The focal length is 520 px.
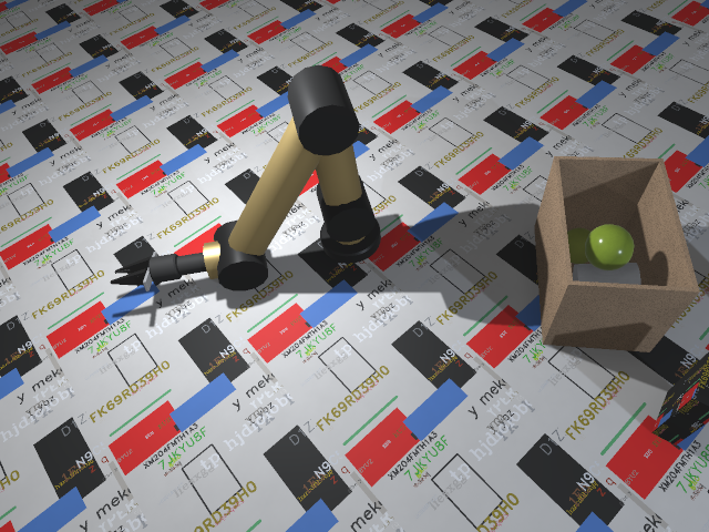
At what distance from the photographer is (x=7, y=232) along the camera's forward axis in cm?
135.2

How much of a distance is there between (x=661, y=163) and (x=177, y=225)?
1079mm

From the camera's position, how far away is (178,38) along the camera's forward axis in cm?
180.2

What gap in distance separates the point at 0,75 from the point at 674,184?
207.2 cm

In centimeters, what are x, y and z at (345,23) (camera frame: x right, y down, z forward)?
(-3.1, -81.5, 175.2)

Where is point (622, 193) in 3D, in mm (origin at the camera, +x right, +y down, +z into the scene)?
(550, -149, 1053)

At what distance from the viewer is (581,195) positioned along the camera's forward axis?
3.526ft

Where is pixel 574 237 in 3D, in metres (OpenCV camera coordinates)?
(0.457, -0.059, 1.068)

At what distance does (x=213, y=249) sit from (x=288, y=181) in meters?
0.258

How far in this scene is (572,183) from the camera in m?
1.050

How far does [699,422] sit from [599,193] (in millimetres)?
476

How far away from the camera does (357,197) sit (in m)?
1.067

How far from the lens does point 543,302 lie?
40.83 inches

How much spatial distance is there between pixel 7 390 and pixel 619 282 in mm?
1229

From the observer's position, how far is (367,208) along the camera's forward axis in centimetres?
106.6

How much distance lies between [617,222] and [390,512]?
76.8 centimetres

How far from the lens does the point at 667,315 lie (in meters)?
0.875

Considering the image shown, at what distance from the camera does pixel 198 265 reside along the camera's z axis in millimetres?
1122
